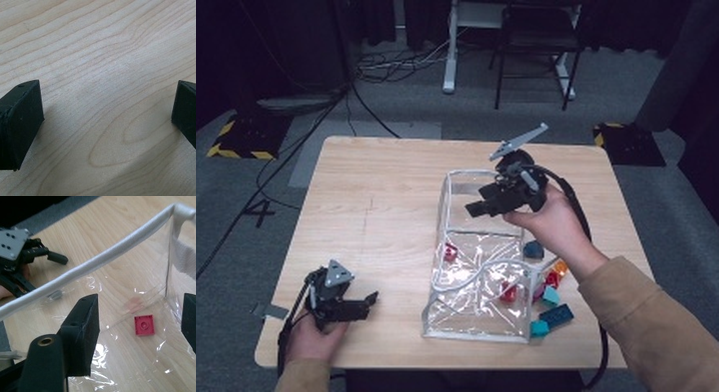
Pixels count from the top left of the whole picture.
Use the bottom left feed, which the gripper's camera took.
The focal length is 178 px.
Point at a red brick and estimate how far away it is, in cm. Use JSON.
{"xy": [144, 326], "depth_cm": 29.3}
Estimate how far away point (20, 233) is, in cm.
28.0
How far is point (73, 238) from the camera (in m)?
0.414
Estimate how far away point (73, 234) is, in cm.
42.0
